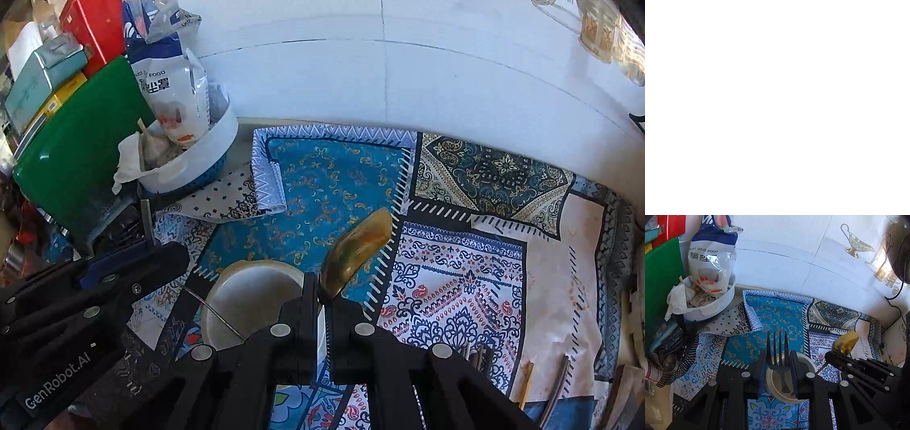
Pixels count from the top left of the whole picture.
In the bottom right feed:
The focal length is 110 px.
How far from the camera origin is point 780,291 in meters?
0.360

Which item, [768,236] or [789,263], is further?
[789,263]

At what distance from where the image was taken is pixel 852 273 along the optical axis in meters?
0.263

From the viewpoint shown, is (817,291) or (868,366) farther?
(817,291)

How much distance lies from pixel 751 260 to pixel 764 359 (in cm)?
28.5

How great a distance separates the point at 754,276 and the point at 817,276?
19.1 centimetres

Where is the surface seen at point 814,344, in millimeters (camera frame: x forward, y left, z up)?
(319, -111, -65)

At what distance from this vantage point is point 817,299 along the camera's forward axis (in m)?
0.351

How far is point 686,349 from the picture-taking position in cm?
19.3

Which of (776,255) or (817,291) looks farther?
(817,291)

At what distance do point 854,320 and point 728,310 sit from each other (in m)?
0.483

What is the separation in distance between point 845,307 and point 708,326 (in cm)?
45.3

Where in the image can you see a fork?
[779, 367]

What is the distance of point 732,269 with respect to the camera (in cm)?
21.7

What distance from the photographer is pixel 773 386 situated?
0.149 meters

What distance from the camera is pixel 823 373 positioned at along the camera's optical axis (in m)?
0.266

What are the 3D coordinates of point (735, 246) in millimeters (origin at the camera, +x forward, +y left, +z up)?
(165, 81, 146)

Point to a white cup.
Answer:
(805, 359)

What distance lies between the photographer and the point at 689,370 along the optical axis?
0.632 feet
